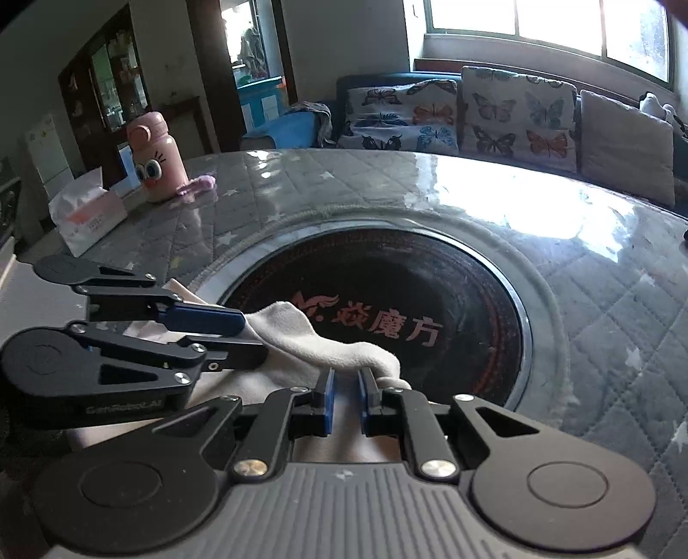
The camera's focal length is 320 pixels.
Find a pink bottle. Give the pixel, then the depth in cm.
x=157, y=159, 41.1 centimetres
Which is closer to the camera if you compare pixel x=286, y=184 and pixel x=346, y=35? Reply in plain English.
Should be pixel x=286, y=184.
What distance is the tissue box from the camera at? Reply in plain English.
About 37.1 centimetres from the camera.
